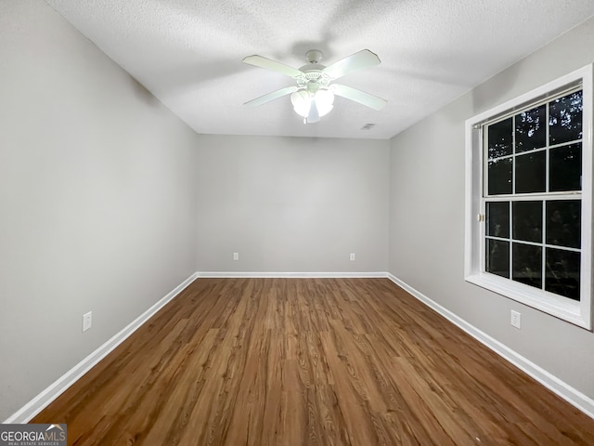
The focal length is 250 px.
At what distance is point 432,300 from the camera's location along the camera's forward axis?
3061 millimetres

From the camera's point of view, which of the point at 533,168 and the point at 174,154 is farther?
the point at 174,154

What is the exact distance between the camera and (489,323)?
87.0 inches

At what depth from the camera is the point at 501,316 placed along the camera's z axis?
2.10 metres

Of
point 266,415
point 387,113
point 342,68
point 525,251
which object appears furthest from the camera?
point 387,113

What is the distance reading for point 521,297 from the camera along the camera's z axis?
1933 mm

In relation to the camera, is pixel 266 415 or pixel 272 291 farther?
pixel 272 291

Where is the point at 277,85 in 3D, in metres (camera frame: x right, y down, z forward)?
(-0.18, -1.32, 2.40)

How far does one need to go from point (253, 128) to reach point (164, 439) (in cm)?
359

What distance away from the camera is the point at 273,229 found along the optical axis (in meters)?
4.31

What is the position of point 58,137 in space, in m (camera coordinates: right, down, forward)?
(-1.49, -0.53, 1.56)

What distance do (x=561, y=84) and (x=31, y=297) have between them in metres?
3.52

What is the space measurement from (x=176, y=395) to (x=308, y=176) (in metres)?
3.45

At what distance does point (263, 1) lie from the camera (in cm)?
148

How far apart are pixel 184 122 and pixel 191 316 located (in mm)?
2641

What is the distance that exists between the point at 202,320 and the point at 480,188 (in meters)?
3.13

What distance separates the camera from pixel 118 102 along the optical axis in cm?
214

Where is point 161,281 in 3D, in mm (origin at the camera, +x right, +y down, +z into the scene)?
(-1618, 690, 2992)

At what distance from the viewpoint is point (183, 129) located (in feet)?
11.7

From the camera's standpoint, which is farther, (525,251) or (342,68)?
(525,251)

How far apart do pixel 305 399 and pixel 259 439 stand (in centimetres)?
37

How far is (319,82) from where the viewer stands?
76.7 inches

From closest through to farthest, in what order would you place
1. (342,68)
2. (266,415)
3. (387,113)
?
(266,415)
(342,68)
(387,113)
